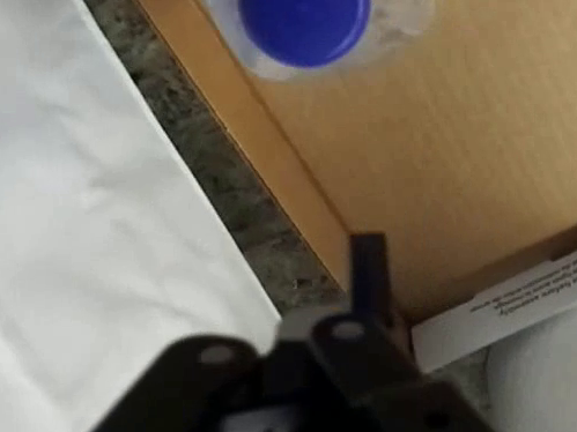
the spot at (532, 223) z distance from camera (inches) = 16
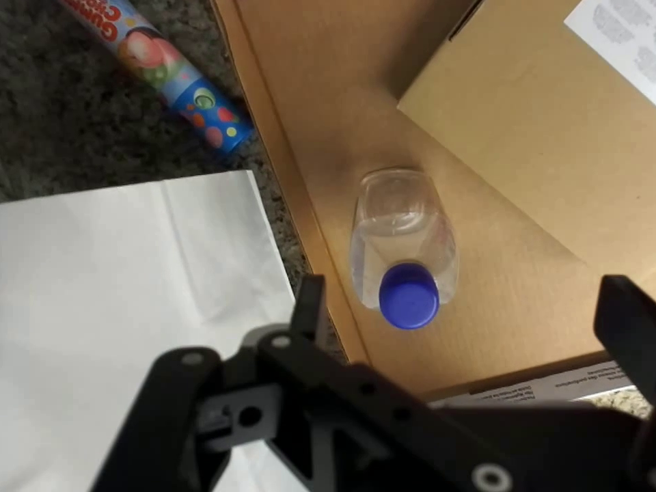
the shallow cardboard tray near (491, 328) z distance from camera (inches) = 18
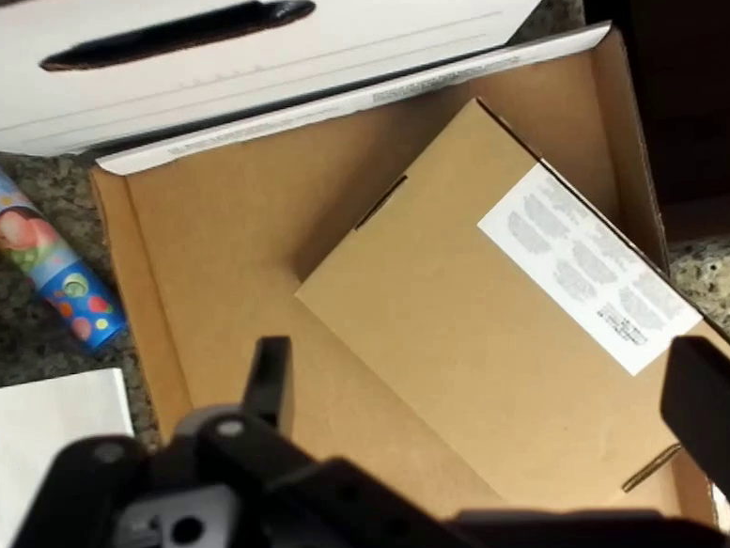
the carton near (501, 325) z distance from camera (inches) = 16
